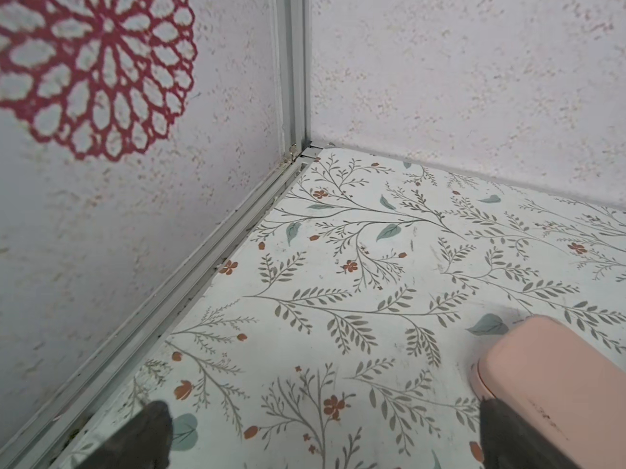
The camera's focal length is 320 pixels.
distance point (265, 317) to point (524, 210) (cm):
29
the pink case at (596, 423) z-depth (cm):
16
z offset point (524, 210) from point (150, 411) (cm):
24
3D dist point (595, 461) to the pink case at (596, 423) (cm):
2
relative depth point (341, 58) wrt point (65, 246) (cm):
18
